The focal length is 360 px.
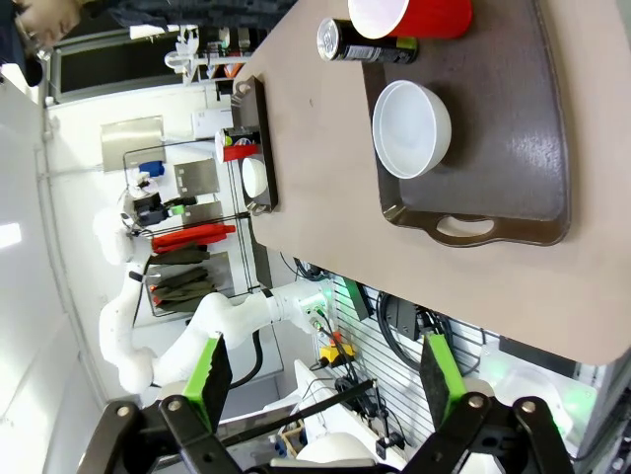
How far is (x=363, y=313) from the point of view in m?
0.944

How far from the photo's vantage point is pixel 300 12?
63.9 cm

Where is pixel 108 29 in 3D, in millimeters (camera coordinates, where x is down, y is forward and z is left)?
(-2626, 3253, 2579)

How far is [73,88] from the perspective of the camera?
10.739 ft

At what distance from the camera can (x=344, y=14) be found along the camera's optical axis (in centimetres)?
51.5

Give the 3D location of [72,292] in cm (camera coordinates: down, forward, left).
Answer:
(59.2, 367.4, 307.7)

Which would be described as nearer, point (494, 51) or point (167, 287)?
point (494, 51)

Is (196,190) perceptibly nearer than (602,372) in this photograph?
No

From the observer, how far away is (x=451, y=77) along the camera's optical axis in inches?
14.37

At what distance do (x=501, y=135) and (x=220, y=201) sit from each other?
433.0 cm

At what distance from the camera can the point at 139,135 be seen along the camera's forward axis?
3.762 metres

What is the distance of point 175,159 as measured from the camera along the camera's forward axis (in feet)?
13.238

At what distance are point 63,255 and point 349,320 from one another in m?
4.078

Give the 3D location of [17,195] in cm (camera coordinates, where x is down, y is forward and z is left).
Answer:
(-48.9, 258.3, 297.5)

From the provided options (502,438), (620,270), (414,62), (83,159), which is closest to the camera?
(502,438)

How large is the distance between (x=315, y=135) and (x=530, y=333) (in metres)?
0.539

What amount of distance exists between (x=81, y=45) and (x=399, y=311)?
4668 mm

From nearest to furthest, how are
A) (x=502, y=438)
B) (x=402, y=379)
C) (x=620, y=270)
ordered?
(x=502, y=438)
(x=620, y=270)
(x=402, y=379)

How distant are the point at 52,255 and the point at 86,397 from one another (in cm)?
173.6

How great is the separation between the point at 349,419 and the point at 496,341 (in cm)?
68.8

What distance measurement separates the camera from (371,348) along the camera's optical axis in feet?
3.188

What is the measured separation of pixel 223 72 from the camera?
3466mm

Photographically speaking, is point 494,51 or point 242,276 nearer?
point 494,51
